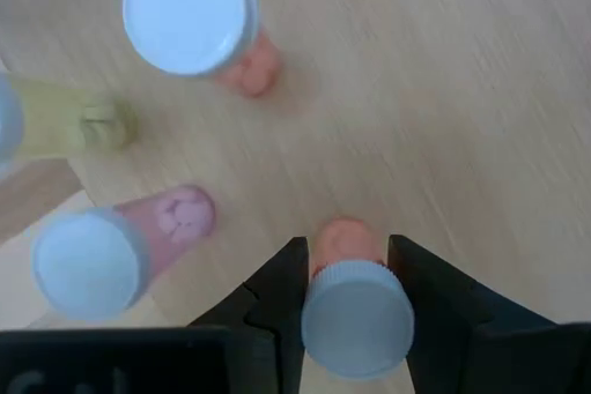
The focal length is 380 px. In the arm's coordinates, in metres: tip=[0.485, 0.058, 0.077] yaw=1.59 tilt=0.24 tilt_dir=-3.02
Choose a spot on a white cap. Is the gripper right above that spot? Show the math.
White cap: pixel (357, 311)
Where the gripper would land: (345, 255)
Offset right in the picture ≈ 0.000 m
Offset up in the picture ≈ -0.001 m
Picture right, in the arm's axes = (cos(yaw), sin(yaw)) = (cos(1.59), sin(1.59)) = (-0.019, 1.000)
Picture up, in the arm's axes = (-sin(yaw), cos(yaw)) = (-1.000, -0.019)
Move = offset right × picture right + offset up × picture up = 0.000 × (-0.019, 1.000) + (-0.001) × (-1.000, -0.019) = (0.001, 0.000) m
Goal = tip + move = (0.485, 0.058) + (0.001, 0.000) = (0.486, 0.058) m
Length of the move = √(0.001² + 0.000²) = 0.001 m
Lined up (within 0.02 m)? 0.001 < 0.02, so yes
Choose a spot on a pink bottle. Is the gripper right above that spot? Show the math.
Pink bottle: pixel (105, 250)
Where the gripper would land: (345, 255)
Offset right in the picture ≈ -0.055 m
Offset up in the picture ≈ 0.009 m
Picture right, in the arm's axes = (cos(yaw), sin(yaw)) = (cos(1.59), sin(1.59)) = (-0.019, 1.000)
Picture up, in the arm's axes = (-sin(yaw), cos(yaw)) = (-1.000, -0.019)
Move = offset right × picture right + offset up × picture up = -0.055 × (-0.019, 1.000) + 0.009 × (-1.000, -0.019) = (-0.008, -0.055) m
Goal = tip + move = (0.485, 0.058) + (-0.008, -0.055) = (0.477, 0.003) m
Length of the move = √((-0.008)² + (-0.055)²) = 0.056 m
Lined up (within 0.02 m)? 0.056 ≥ 0.02, so no
